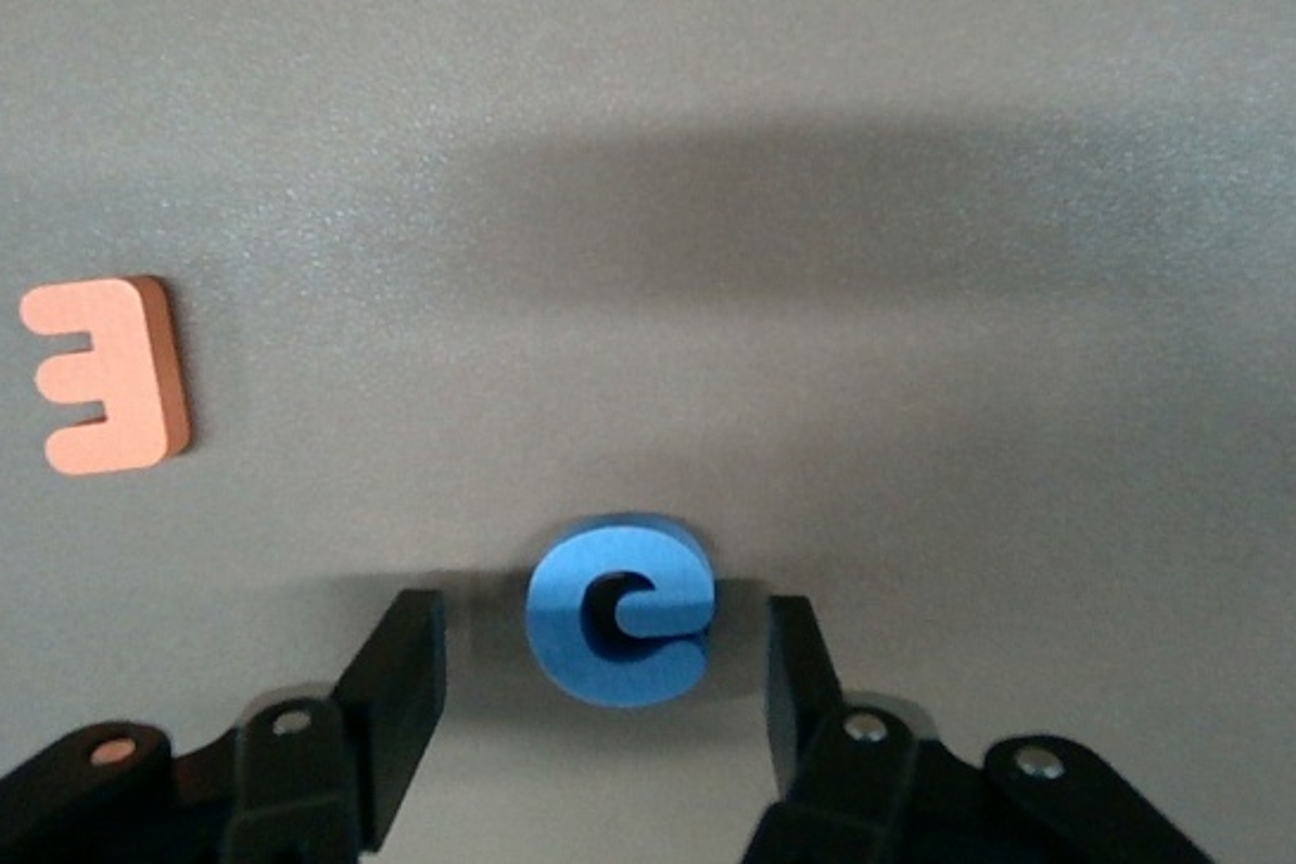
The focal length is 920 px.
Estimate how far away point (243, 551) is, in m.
0.159
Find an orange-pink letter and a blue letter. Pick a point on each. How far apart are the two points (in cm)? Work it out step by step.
Orange-pink letter: at (112, 373), depth: about 14.9 cm
Blue letter: at (615, 615), depth: about 15.7 cm
Offset in the image plane: about 9.2 cm
Depth offset = 15.7 - 14.9 = 0.8 cm
Straight-line distance = sqrt(offset in the image plane^2 + depth offset^2) = sqrt(9.2^2 + 0.8^2) = 9.2 cm
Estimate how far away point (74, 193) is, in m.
0.152
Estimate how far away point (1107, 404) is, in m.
0.155
